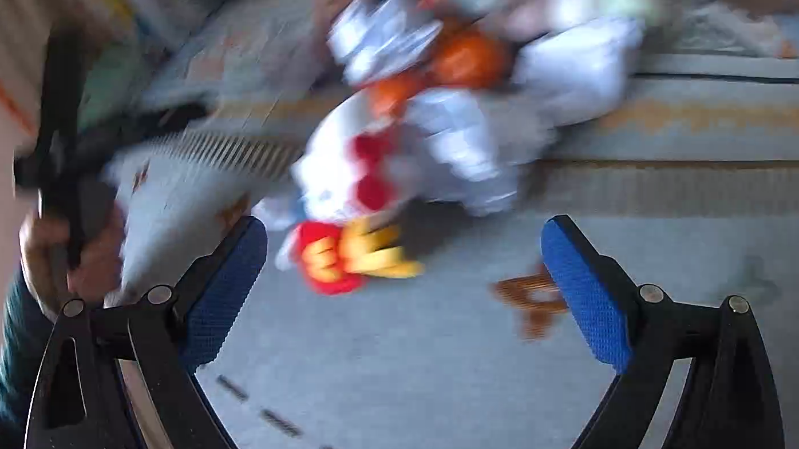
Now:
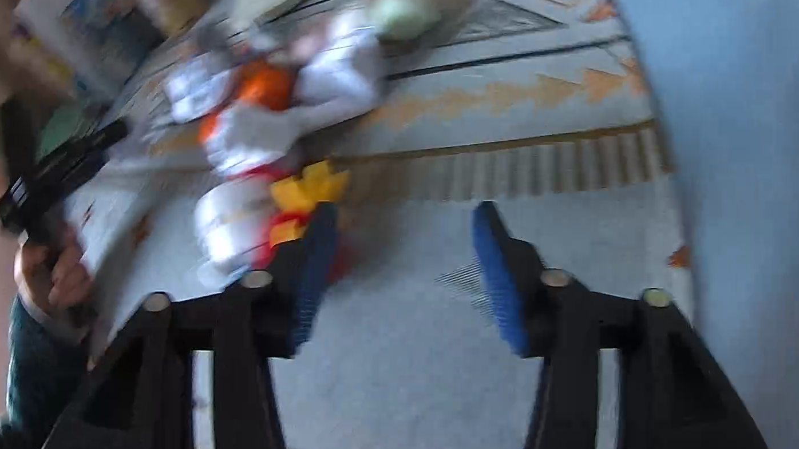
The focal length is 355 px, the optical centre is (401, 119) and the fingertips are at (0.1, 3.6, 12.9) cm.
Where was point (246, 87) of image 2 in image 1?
[448, 55]
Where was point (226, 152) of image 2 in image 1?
[449, 135]
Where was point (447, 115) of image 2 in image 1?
[695, 127]
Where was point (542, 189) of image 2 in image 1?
[771, 212]
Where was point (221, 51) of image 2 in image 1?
[410, 2]
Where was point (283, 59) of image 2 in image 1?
[497, 30]
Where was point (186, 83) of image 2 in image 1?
[365, 34]
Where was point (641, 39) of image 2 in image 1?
out of view
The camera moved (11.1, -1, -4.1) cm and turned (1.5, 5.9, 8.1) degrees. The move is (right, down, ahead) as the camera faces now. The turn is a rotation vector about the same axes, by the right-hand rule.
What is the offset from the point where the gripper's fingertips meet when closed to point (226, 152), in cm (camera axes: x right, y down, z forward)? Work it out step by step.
In image 1: (449, 135)
Lens distortion: too large to triangulate
Depth ≈ 18.2 cm
Right of the camera ≈ -9.8 cm
Down from the camera ≈ 1.9 cm
Offset = (right, down, depth) − fingertips = (-9.8, 1.9, 18.2) − (0.1, 3.6, 12.9) = (-9.9, -1.7, 5.3) cm
If I closed now, would that point be between the fingertips? no
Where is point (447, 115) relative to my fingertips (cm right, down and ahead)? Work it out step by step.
In image 1: (695, 127)
Lens distortion: too large to triangulate
Depth ≈ 19.4 cm
Right of the camera = (x − centre x) × depth / focal length = (447 − 401) × 19.4 / 355 = 2.5 cm
Down from the camera = (y − centre y) × depth / focal length = (115 − 119) × 19.4 / 355 = -0.2 cm
Offset = (right, down, depth) − fingertips = (2.5, -0.2, 19.4) − (0.1, 3.6, 12.9) = (2.4, -3.8, 6.5) cm
If I closed now, would that point be between the fingertips? no
